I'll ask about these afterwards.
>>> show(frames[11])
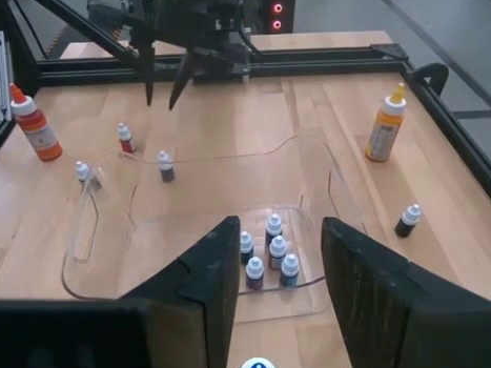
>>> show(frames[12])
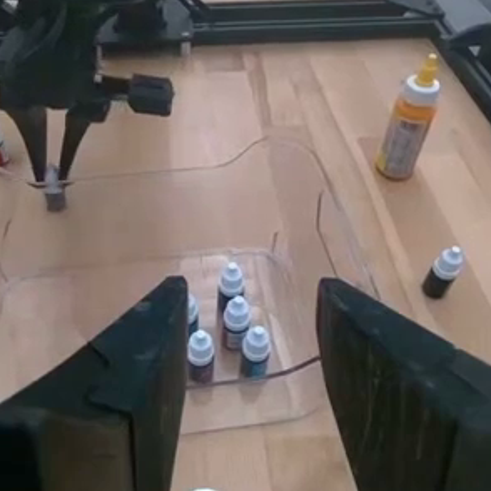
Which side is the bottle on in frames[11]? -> right
